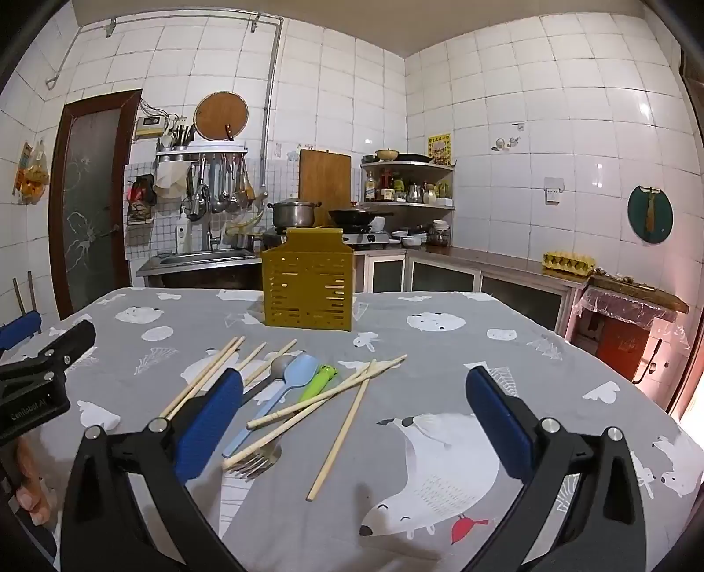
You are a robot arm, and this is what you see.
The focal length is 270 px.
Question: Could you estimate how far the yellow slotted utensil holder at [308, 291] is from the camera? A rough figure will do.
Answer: 44 centimeters

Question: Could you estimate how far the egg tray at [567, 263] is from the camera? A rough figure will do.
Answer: 110 centimeters

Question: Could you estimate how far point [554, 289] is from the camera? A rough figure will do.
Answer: 96 centimeters

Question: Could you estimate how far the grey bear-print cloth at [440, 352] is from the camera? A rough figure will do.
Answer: 37 centimeters

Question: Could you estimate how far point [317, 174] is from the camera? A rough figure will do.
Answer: 184 centimeters

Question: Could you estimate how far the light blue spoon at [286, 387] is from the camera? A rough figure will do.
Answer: 28 centimeters

